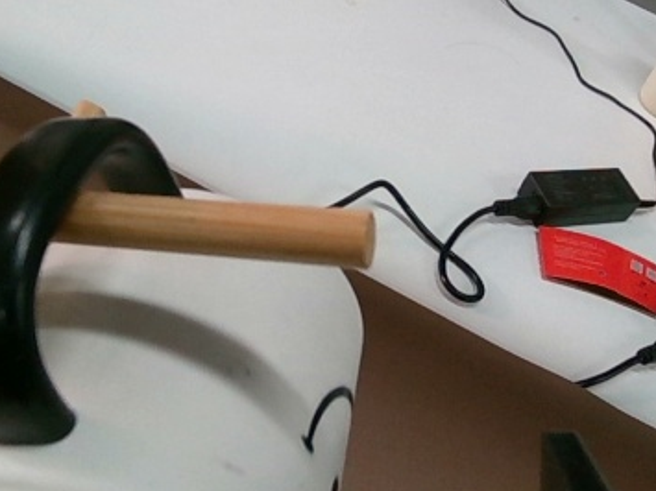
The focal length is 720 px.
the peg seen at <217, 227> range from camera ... 4.8 in
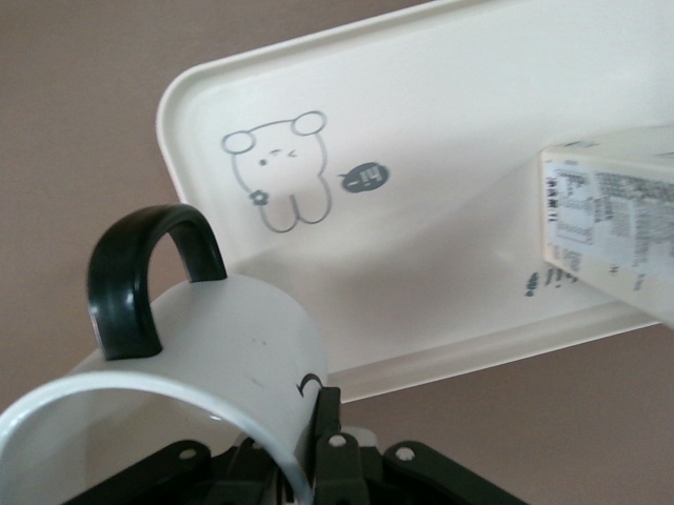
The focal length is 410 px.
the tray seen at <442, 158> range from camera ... 9.5 in
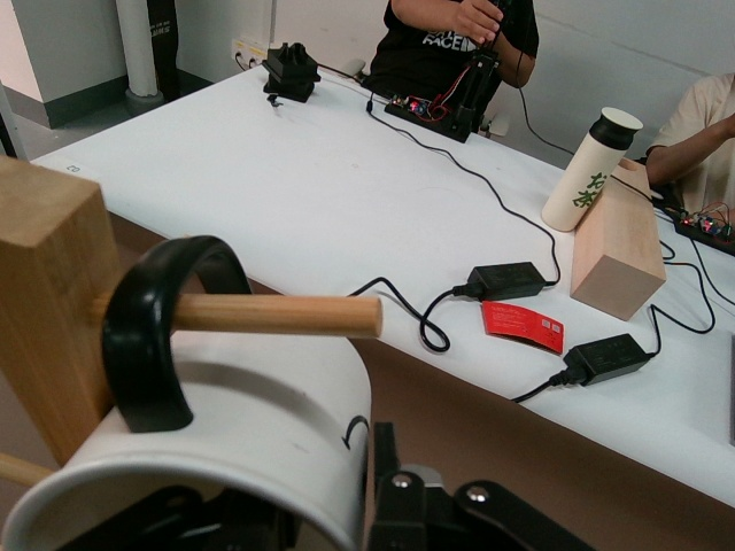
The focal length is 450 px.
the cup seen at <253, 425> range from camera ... 4.6 in
